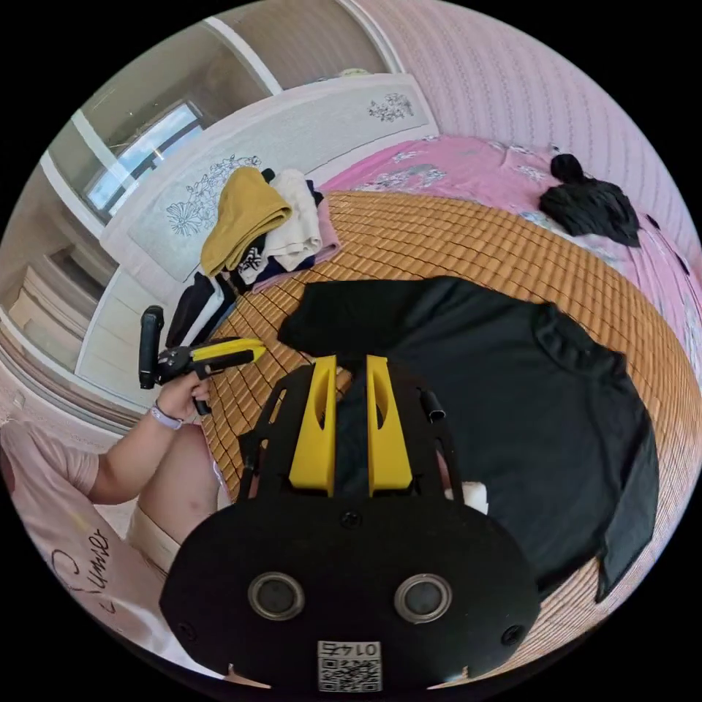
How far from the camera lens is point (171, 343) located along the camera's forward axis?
1.598 ft

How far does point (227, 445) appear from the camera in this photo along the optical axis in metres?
0.300

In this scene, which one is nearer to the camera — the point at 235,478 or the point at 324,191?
the point at 235,478

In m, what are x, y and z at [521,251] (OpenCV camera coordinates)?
(0.296, -0.183, 0.250)

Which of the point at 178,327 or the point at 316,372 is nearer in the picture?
the point at 316,372

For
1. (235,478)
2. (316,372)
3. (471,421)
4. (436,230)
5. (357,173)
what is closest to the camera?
(316,372)

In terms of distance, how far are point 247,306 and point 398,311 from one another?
368 mm

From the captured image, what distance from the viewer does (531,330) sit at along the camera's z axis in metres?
0.195

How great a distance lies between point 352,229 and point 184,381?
46.5 centimetres

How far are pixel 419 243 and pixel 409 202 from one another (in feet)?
0.659

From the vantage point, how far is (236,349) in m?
0.260

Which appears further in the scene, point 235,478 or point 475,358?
point 235,478

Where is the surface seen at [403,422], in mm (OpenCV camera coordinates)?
(21, 25, 77)

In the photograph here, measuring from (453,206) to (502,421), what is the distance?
451 millimetres

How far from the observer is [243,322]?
43.6cm

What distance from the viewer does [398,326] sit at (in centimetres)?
27.1

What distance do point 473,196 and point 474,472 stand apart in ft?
1.872

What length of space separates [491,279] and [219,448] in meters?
0.525

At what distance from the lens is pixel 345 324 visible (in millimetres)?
311

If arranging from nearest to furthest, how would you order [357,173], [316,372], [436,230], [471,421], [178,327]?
[316,372] < [471,421] < [436,230] < [178,327] < [357,173]

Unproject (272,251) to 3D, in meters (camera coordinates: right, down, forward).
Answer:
(-0.148, -0.207, 0.352)

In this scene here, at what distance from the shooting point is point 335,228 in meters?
0.475

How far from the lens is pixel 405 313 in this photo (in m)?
0.274
